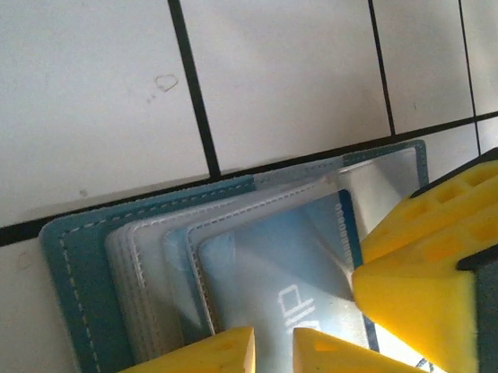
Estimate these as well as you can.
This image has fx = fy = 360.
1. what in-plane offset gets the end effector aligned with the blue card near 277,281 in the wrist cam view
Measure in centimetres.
0 cm to the right and 1 cm up
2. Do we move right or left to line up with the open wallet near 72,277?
left
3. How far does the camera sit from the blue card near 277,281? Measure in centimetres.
roughly 10 cm
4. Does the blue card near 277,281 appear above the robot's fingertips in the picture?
yes
